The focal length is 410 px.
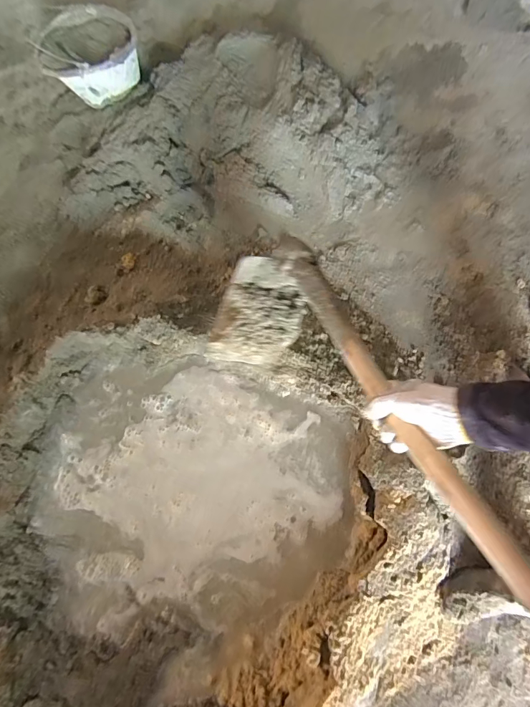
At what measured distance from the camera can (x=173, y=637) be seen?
838 millimetres

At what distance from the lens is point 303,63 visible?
1.148 meters

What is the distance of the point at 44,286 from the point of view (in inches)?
45.55

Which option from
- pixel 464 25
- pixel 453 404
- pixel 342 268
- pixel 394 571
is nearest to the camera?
pixel 453 404

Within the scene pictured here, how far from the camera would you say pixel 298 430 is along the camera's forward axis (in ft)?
2.943

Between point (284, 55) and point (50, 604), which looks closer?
point (50, 604)

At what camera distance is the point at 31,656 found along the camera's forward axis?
2.767 ft

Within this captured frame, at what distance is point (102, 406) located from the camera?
965 mm

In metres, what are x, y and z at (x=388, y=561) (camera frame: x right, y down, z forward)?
(0.235, 0.390, 0.750)

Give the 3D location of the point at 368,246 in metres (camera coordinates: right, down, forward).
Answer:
(0.287, -0.293, 1.092)

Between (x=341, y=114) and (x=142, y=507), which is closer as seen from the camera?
(x=142, y=507)

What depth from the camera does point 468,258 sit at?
1.051m

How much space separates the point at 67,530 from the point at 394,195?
113.6cm

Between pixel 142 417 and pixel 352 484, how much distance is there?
486mm

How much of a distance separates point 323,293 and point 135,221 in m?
0.718

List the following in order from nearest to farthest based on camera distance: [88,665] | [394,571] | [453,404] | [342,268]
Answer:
[453,404] → [394,571] → [88,665] → [342,268]

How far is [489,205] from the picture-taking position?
42.23 inches

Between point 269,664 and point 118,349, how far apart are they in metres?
0.714

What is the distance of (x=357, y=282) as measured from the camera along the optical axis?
1073 millimetres

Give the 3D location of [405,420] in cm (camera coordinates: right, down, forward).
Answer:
(17.7, 8.4, 49.8)

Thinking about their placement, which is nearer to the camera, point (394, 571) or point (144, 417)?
point (394, 571)

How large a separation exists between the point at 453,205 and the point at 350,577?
968mm

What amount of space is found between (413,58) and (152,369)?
47.10 inches
